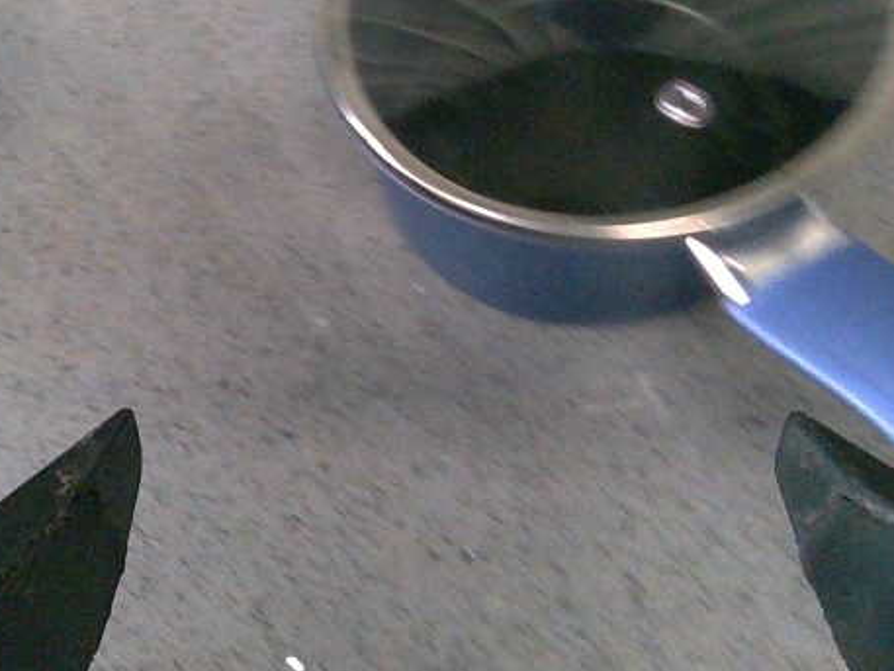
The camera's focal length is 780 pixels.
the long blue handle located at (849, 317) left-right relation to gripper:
right
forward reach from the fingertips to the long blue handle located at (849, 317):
75 millimetres
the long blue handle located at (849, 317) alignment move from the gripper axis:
right 103 millimetres, then down 34 millimetres
